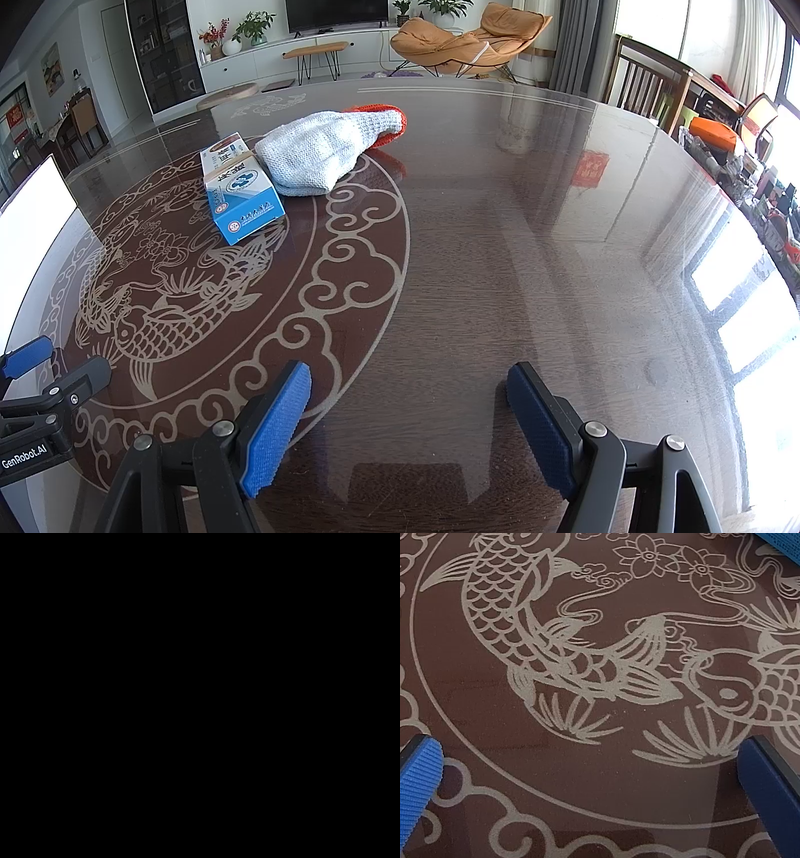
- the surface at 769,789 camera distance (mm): 91
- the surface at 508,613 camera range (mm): 147
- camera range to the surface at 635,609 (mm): 150
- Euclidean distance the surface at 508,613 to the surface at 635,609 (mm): 56
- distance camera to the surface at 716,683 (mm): 134
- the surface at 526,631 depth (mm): 143
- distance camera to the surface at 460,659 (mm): 135
